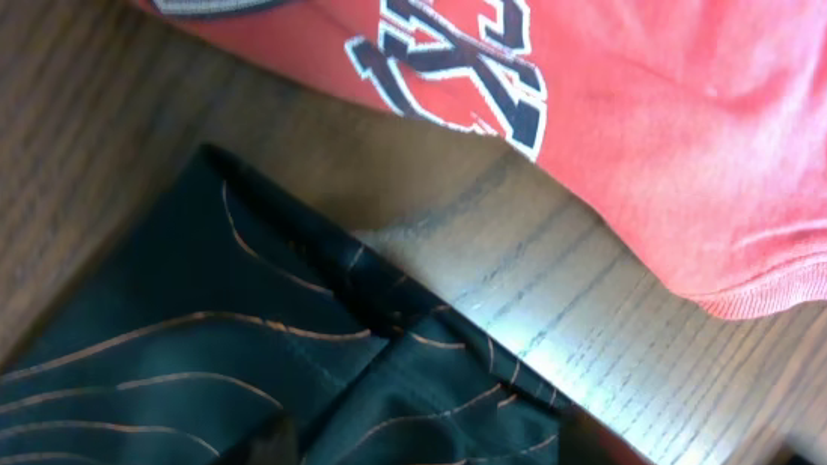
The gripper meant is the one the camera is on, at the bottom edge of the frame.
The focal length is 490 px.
distance gripper fingertips→the black cloth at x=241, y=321? 7.4cm
What's the left-right and up-down distance between where the gripper is pointing and the red garment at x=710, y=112? right 8.3cm, up 5.4cm
How far ahead along the tool axis is the red garment from the TCP? 7.5cm
